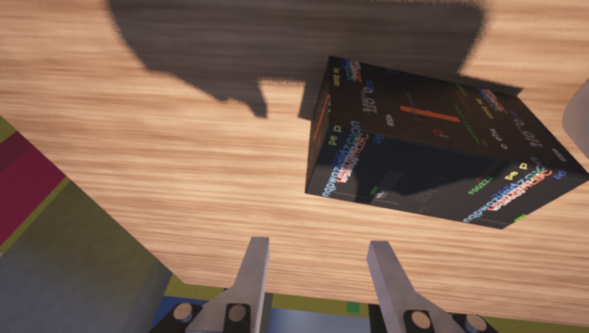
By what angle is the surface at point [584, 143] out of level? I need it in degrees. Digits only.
87
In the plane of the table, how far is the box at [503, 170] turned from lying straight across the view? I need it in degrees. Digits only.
10
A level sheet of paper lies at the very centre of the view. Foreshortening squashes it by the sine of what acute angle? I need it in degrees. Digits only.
42
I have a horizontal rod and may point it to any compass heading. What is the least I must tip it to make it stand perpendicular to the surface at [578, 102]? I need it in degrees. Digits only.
3
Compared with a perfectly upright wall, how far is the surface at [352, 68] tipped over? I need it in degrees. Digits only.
0
